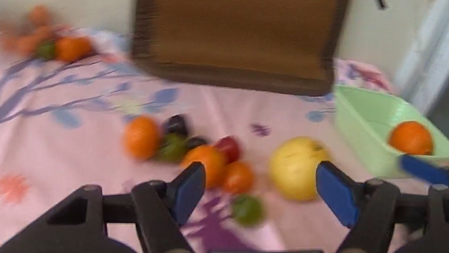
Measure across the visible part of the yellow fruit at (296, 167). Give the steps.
True size ≈ 6.0 cm
Edges: (286, 198), (307, 137)
Size in pixels = sqrt((307 - 286)^2 + (198 - 137)^2) = 65 px
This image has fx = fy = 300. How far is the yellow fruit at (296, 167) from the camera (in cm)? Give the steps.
Distance = focal length * true size / size in pixels = 300 * 6.0 / 65 = 27.7 cm
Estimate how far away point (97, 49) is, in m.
0.411
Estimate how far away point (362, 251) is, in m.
0.061
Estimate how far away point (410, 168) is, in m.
0.246
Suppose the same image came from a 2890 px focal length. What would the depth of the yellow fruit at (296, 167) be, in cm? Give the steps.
Distance = focal length * true size / size in pixels = 2890 * 6.0 / 65 = 266.8 cm
